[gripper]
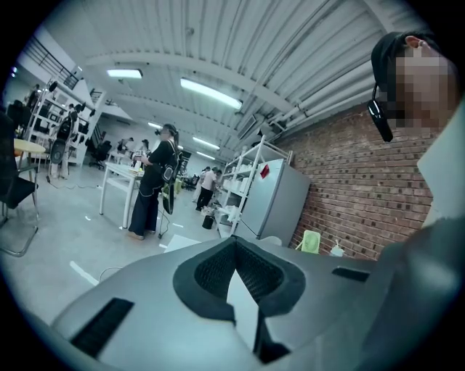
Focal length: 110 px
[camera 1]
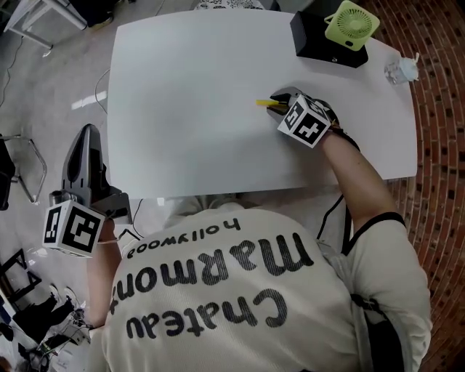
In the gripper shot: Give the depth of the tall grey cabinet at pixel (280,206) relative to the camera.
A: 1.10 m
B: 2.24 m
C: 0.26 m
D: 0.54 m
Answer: A
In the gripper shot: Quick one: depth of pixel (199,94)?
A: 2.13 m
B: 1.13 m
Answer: A
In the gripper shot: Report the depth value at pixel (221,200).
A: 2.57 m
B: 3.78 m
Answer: A
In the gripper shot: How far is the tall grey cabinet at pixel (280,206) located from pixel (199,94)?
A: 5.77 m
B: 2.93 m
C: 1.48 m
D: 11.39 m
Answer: B
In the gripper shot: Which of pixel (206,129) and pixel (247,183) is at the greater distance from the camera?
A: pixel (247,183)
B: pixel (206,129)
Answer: B
